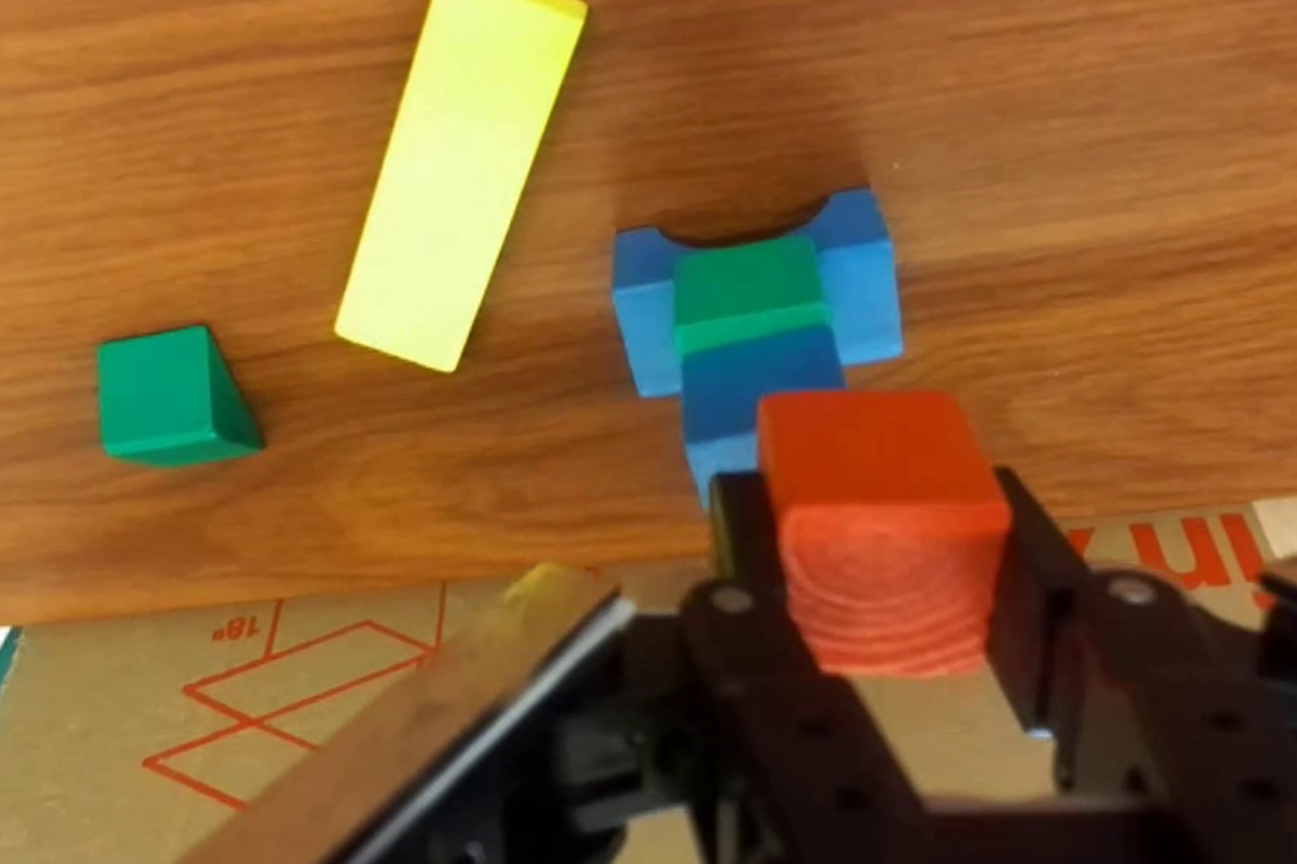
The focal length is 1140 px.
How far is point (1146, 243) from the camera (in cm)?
27.1
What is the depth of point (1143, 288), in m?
0.28
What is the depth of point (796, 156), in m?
0.26
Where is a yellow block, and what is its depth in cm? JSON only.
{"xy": [502, 28], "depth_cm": 23.1}
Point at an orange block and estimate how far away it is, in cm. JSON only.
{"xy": [875, 469], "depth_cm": 15.6}
